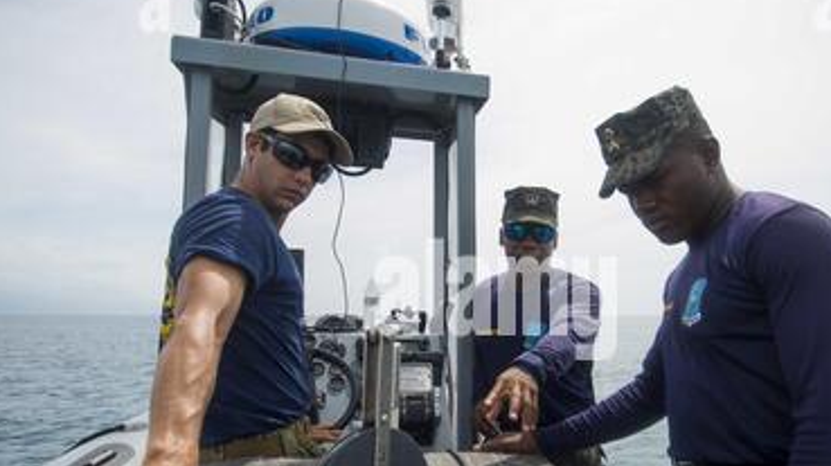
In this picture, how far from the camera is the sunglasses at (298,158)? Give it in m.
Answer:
The camera is 1.353 m from the sunglasses at (298,158).
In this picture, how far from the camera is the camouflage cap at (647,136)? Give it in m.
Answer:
The camera is 1.253 m from the camouflage cap at (647,136).
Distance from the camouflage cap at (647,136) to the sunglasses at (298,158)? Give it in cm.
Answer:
Looks like 70.8 cm.
